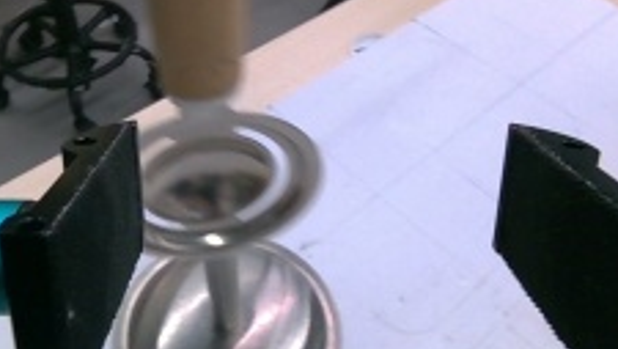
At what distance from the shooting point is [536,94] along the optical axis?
1.868ft

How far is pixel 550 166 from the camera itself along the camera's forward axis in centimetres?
9.3

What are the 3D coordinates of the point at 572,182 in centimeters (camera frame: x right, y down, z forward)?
(3.7, 0.1, 8.7)

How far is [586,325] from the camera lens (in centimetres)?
8.5

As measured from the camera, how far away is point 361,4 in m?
0.663

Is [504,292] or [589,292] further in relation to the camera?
[504,292]

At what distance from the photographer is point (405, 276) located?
1.435ft

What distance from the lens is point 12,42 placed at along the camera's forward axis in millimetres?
1442

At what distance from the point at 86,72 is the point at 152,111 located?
0.872m

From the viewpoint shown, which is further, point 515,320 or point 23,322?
point 515,320

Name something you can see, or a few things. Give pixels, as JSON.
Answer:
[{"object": "small strainer", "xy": [223, 166]}]

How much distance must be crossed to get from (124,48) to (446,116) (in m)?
1.010

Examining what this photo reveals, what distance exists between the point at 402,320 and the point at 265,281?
9.6 centimetres

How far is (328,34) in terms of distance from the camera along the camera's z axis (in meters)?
0.623

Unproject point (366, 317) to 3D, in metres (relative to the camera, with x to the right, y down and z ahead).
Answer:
(0.038, 0.096, 0.415)

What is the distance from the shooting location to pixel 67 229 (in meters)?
0.073

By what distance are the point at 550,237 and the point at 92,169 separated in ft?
0.226

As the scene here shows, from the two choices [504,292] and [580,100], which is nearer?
[504,292]
